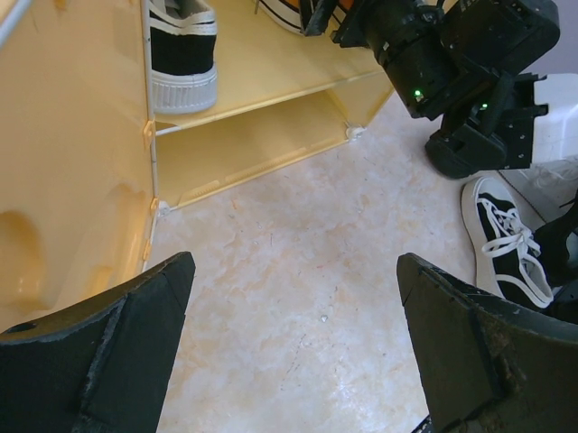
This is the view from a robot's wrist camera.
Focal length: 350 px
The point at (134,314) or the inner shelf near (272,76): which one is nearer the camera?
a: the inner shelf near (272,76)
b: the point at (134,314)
b

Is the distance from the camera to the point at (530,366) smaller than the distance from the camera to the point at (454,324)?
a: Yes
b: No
a

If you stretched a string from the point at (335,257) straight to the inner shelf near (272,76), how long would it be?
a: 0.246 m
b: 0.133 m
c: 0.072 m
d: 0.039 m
a

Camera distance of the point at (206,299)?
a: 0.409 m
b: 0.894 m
a

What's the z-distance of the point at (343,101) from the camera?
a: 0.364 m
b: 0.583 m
b

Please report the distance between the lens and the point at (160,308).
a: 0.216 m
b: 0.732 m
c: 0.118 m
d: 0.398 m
c

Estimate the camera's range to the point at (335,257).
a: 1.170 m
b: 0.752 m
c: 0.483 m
c

